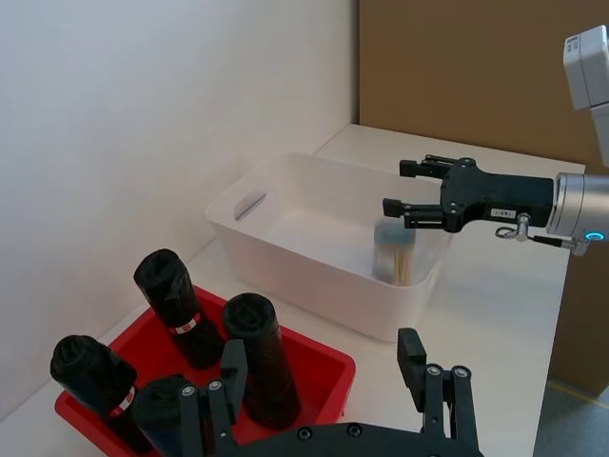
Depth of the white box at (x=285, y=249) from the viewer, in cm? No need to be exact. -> 42 centimetres
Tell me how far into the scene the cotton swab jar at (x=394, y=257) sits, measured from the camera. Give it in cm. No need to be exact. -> 44 centimetres
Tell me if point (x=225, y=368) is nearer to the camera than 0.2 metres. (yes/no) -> yes
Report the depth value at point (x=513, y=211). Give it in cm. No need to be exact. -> 34 centimetres
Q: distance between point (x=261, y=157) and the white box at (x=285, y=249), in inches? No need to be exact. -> 12 inches
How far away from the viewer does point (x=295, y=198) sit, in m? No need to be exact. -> 0.64 metres
